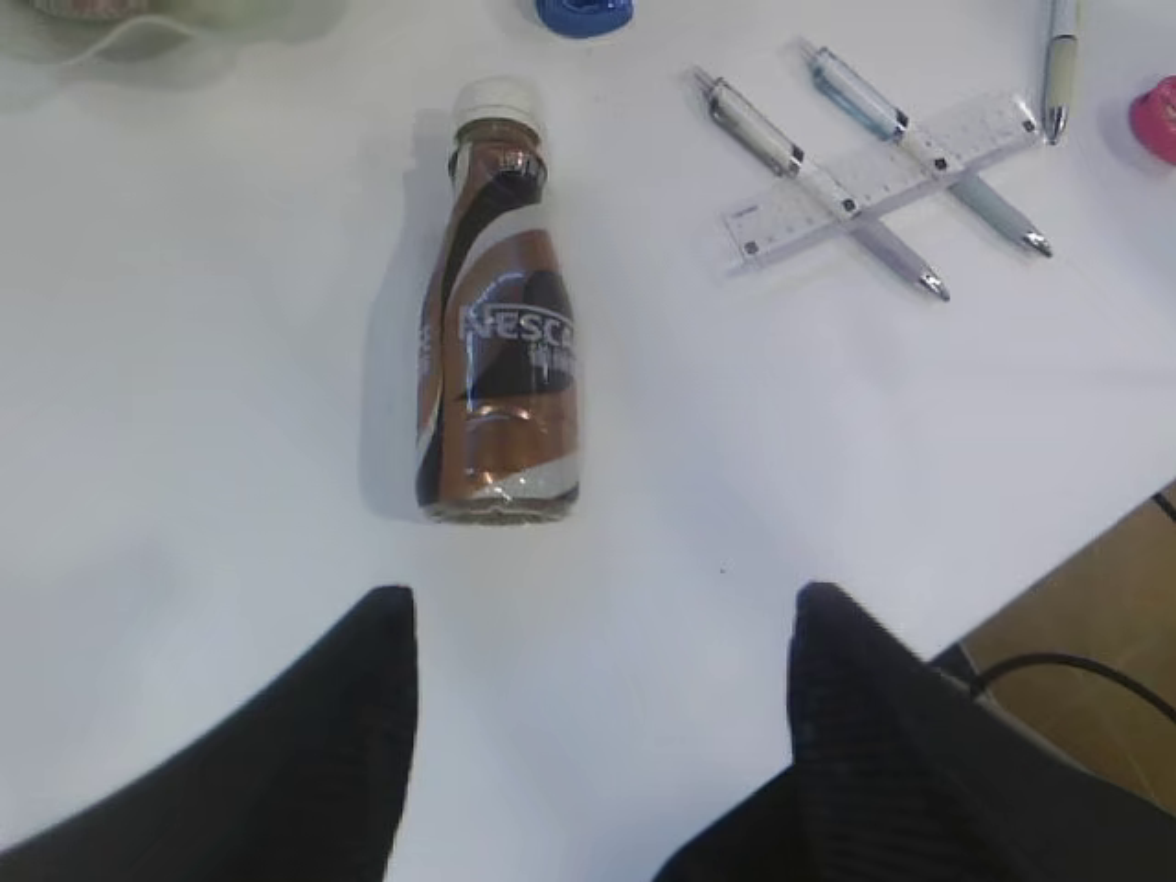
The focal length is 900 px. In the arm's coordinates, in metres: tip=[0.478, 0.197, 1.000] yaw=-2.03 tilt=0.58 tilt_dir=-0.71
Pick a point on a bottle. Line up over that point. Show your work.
Bottle: pixel (500, 418)
Going straight down, the gripper lands at: (498, 609)
Offset right in the image ≈ -0.005 m
Offset up in the image ≈ 0.064 m
Image right, in the arm's axes = (cos(yaw), sin(yaw)) = (cos(-2.03), sin(-2.03)) = (-0.443, -0.896)
Image up, in the arm's axes = (-sin(yaw), cos(yaw)) = (0.896, -0.443)
Move = offset right · image right + offset up · image up = -0.005 · (-0.443, -0.896) + 0.064 · (0.896, -0.443) = (0.060, -0.024) m
Goal = tip + move = (0.478, 0.197) + (0.060, -0.024) = (0.538, 0.173) m
Length of the move = √(0.060² + (-0.024)²) = 0.065 m
Lined up before moving (within 0.02 m)? 0.065 ≥ 0.02, so no
